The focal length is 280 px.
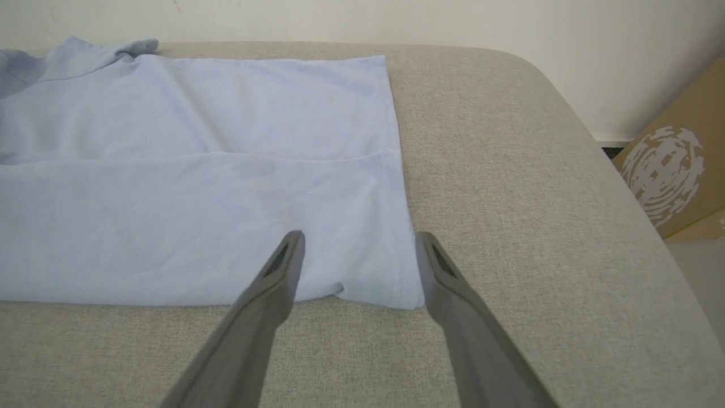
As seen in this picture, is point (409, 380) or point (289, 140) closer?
point (409, 380)

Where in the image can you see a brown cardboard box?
(674, 176)

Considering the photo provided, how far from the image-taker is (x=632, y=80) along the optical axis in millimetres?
594

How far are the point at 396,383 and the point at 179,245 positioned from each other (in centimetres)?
17.1

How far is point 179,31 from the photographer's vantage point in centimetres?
49.0

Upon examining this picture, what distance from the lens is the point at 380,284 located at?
0.187m

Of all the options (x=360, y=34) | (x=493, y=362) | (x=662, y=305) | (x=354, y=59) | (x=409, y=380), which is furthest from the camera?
(x=360, y=34)

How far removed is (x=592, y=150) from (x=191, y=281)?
0.394 meters

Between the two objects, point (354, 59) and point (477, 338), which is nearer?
point (477, 338)

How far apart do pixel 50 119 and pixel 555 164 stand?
501 millimetres

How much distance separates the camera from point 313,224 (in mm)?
208

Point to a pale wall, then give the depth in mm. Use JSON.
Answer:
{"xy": [396, 22], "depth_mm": 495}

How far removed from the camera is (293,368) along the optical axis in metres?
0.167

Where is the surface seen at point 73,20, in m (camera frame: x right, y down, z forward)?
(-0.510, -0.323, 0.457)

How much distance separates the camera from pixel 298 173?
23.2 centimetres

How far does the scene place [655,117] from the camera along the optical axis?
2.209 feet

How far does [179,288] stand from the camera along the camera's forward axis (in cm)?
18.1

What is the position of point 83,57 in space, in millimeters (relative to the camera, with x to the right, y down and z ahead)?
(-327, -171, 310)

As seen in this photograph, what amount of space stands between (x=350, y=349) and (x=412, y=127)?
0.202 metres
